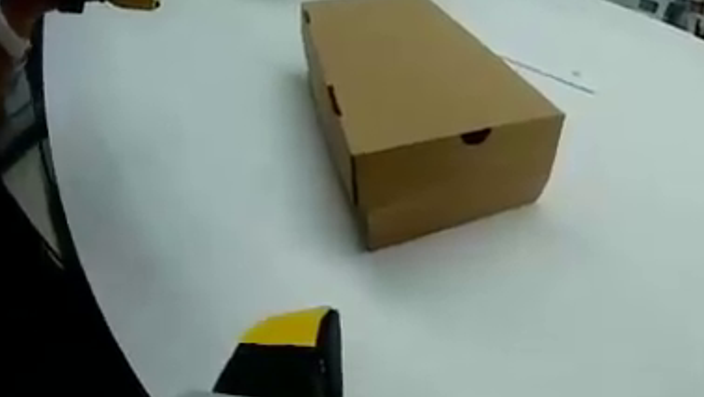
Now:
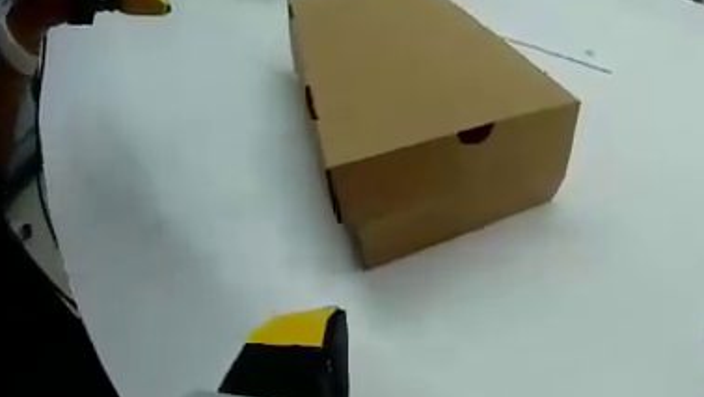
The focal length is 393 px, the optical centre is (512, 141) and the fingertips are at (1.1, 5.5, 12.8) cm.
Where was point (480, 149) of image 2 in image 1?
[478, 150]
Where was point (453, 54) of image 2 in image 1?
[456, 68]
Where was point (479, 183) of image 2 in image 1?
[475, 181]
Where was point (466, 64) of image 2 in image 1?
[467, 77]
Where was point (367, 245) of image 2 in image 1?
[373, 229]
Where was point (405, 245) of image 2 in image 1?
[406, 231]
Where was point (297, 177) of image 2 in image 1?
[305, 169]
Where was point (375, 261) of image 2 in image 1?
[378, 244]
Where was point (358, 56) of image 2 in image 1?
[372, 64]
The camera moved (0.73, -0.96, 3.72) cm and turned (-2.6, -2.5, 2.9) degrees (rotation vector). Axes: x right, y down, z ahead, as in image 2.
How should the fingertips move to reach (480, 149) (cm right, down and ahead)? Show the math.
Same point in image 1: (478, 150)
Lens distortion: small
Corrected for the turn = (478, 150) rotated by (2.6, 2.5, -2.9) degrees = (495, 133)
Shift in y = 133 − 149 = -16 px
Pixels from centre = 133 − 141 = -8 px
Depth = (focal length × move down − pixels from centre × move ahead) ÷ shift = (393 × (-0.96) − (-8) × 3.72) ÷ (-16) = (-377.28 − (-29.76)) ÷ (-16) = -347.52 ÷ (-16) = 21.7 cm
Right of the camera = (x − centre x) × depth ÷ focal length = (480 − 512) × 21.7 ÷ 393 = -1.8 cm
Down from the camera = (y − centre y) × depth ÷ focal length = (149 − 141) × 21.7 ÷ 393 = 0.4 cm
Offset = (right, down, depth) − fingertips = (-1.8, 0.4, 21.7) − (1.1, 5.5, 12.8) = (-2.9, -5.1, 8.9) cm
Between the fingers? no
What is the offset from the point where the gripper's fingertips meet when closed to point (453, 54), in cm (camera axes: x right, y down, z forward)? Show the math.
Same point in image 1: (456, 68)
Lens distortion: small
Corrected for the turn = (456, 68) rotated by (2.6, 2.5, -2.9) degrees = (469, 52)
Shift in x = 469 − 453 = 16 px
Pixels from centre = 469 − 512 = -43 px
Depth = (focal length × move right − pixels from centre × move ahead) ÷ shift = (393 × 0.73 − (-43) × 3.72) ÷ 16 = (286.89 − (-159.96)) ÷ 16 = 446.85 ÷ 16 = 27.9 cm
Right of the camera ≈ -4.3 cm
Down from the camera ≈ -6.3 cm
Offset = (right, down, depth) − fingertips = (-4.3, -6.3, 27.9) − (1.1, 5.5, 12.8) = (-5.4, -11.8, 15.1) cm
Between the fingers? no
